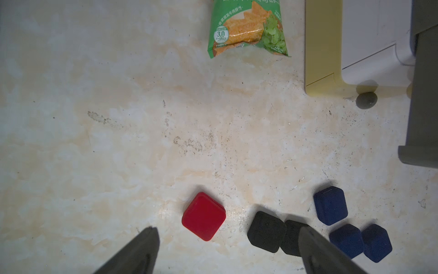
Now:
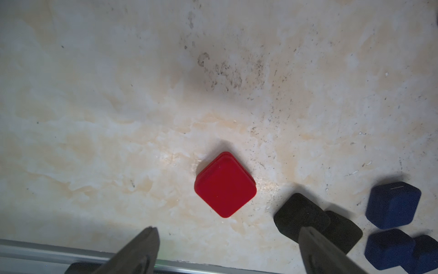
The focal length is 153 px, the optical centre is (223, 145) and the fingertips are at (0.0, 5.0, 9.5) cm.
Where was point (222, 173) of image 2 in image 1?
[199, 207]
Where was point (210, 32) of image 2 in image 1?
[178, 125]
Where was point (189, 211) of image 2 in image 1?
[182, 243]
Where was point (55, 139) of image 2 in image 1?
[84, 209]
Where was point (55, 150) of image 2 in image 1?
[84, 216]
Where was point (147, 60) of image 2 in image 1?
[143, 147]
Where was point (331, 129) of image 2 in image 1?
[268, 162]
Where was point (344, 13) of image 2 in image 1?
[251, 100]
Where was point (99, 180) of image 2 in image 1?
[113, 233]
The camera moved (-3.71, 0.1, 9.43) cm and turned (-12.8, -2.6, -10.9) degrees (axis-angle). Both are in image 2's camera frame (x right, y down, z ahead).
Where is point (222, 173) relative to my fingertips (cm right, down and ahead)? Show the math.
Same point in image 1: (199, 207)
Lens distortion: small
With the camera's turn undone = (199, 207) rotated by (12.8, 2.6, 10.9) degrees = (200, 165)
Shift in x = 200 - 222 = -22 px
Pixels from centre = 200 - 223 = -23 px
Depth = (focal length * move right - pixels from centre * move ahead) / shift = (153 * (-3.71) - (-23) * 9.43) / (-22) = (-567.63 - (-216.89)) / (-22) = -350.74 / (-22) = 15.9 cm
Right of the camera: about -0.2 cm
Down from the camera: about 2.7 cm
From the fingertips = (right, down, depth) - fingertips = (-0.2, 2.7, 15.9) - (0.0, 5.0, 9.5) = (-0.2, -2.3, 6.4) cm
Between the fingers? no
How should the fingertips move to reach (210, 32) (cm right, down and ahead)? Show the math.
Same point in image 1: (178, 125)
Lens distortion: small, but non-square pixels can throw off triangulation
Depth: about 13.9 cm
Right of the camera: about -1.2 cm
Down from the camera: about -9.6 cm
From the fingertips = (right, down, depth) - fingertips = (-1.2, -9.6, 13.9) - (0.0, 5.0, 9.5) = (-1.2, -14.6, 4.4) cm
Between the fingers? no
